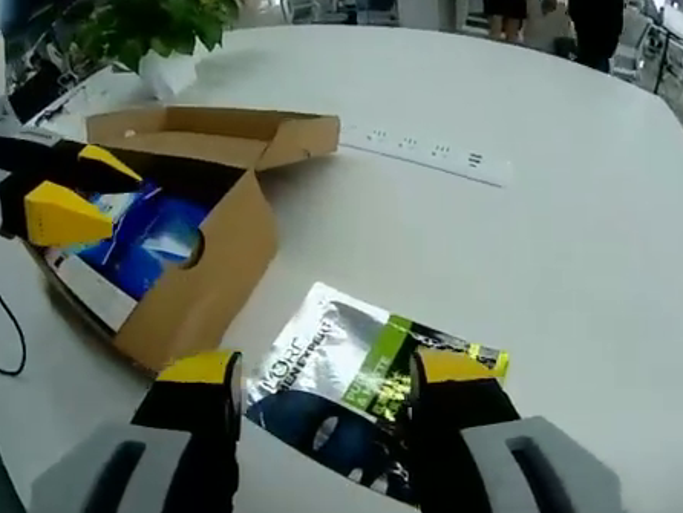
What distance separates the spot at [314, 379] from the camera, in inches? 8.3 in
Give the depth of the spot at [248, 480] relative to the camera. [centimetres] 16.8 cm
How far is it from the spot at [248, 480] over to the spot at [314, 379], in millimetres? 86 mm
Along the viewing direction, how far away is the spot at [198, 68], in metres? 0.710 m
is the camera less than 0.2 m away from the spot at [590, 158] no
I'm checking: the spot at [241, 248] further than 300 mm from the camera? no
